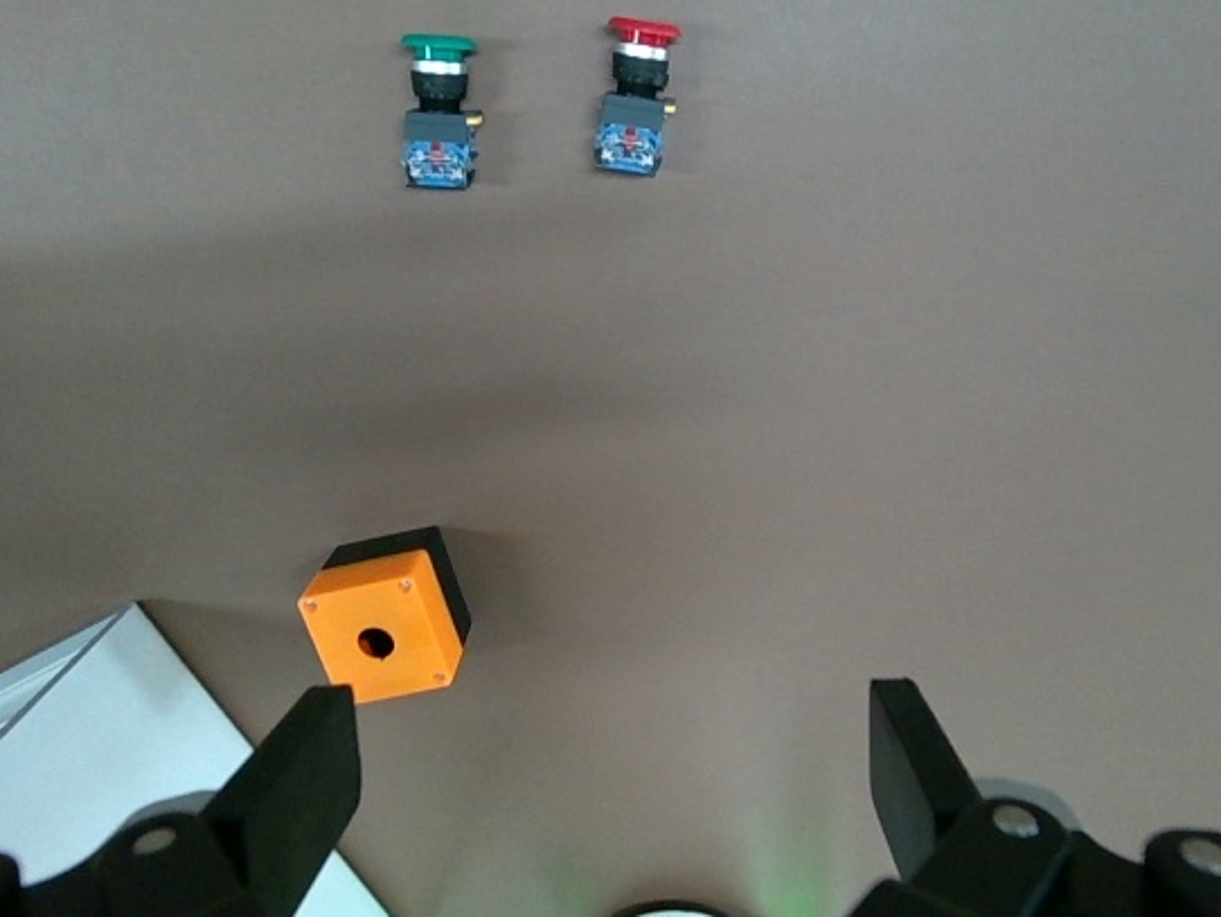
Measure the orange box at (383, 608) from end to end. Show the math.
Real size ≈ 9.6 cm
Edge pixels: (367, 542), (404, 693)
Apparent size = √((404 - 367)² + (693 - 542)²) = 155 px
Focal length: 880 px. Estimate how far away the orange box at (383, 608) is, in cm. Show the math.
Depth = focal length × real size / apparent size = 880 × 9.6 / 155 = 54.5 cm
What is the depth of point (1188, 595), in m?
0.584
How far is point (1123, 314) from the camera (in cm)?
52.1
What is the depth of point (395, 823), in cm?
63.8
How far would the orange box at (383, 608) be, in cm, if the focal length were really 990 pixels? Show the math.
Depth = focal length × real size / apparent size = 990 × 9.6 / 155 = 61.3 cm
